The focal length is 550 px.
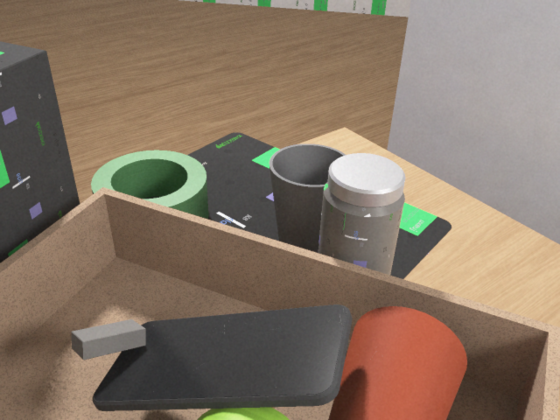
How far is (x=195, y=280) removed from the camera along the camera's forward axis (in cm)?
49.3

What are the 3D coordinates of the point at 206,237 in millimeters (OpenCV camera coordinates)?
(-60, 23, 457)

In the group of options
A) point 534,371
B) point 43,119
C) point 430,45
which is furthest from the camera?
point 430,45

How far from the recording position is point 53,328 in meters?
0.450

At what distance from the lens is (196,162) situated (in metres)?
0.584

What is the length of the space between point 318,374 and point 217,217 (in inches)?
12.16

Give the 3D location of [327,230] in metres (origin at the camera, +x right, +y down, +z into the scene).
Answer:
(0.036, 0.016, 0.421)

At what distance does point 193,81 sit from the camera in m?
2.552

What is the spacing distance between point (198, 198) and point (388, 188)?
0.717 feet

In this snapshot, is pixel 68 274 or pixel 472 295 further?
pixel 472 295

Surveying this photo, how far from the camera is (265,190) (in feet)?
2.071

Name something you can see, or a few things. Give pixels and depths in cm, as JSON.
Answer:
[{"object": "cup", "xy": [300, 198], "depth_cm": 48.4}, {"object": "block", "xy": [108, 339], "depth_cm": 35.5}, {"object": "phone", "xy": [232, 361], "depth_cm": 33.2}, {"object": "jar", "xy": [362, 211], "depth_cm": 39.5}]

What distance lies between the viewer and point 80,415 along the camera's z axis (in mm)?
386

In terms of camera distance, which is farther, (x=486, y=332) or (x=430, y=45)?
(x=430, y=45)

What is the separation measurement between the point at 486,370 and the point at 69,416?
0.300 m

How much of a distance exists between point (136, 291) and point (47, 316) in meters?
0.074

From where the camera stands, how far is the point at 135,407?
329 mm

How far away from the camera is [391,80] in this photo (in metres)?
2.630
